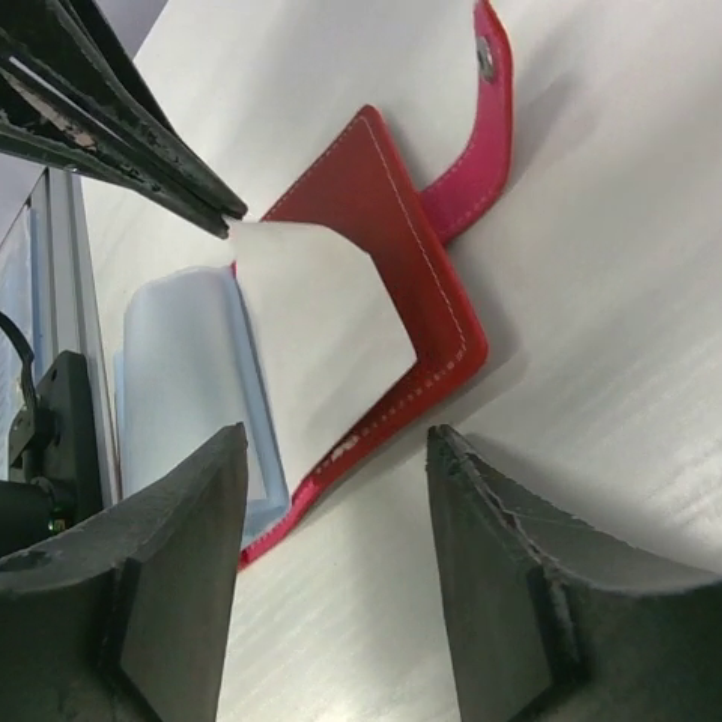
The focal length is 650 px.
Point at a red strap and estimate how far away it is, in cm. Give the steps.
Pixel: (464, 194)
Opposite edges: (448, 241), (507, 37)
Apparent size = √((507 - 448)² + (241 - 37)²) = 212 px
Actual size ≈ 4.8 cm
Distance from the camera = focal length × actual size / apparent size = 650 × 4.8 / 212 = 14.7 cm
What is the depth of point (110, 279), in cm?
32.7
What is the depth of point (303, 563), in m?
0.177
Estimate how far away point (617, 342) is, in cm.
12.8
